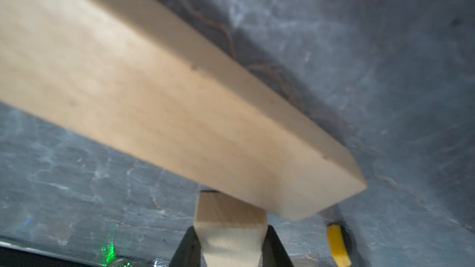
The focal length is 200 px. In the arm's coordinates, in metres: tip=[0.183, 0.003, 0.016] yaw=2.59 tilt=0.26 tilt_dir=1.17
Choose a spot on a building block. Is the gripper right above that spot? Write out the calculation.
Building block: at (231, 252)
Where the gripper would land: (233, 242)
Offset right in the picture ≈ -0.001 m
Offset up in the picture ≈ -0.003 m
Picture right, in the arm's axes = (cos(yaw), sin(yaw)) = (cos(2.59), sin(2.59)) = (-0.852, 0.524)
Picture up, in the arm's axes = (-sin(yaw), cos(yaw)) = (-0.524, -0.852)
Move = offset right × picture right + offset up × picture up = -0.001 × (-0.852, 0.524) + (-0.003) × (-0.524, -0.852) = (0.002, 0.002) m
Target = tip + move = (0.183, 0.003) + (0.002, 0.002) = (0.185, 0.005) m
Distance to move = √(0.002² + 0.002²) = 0.003 m
Lined up (within 0.02 m)? 0.003 < 0.02, so yes
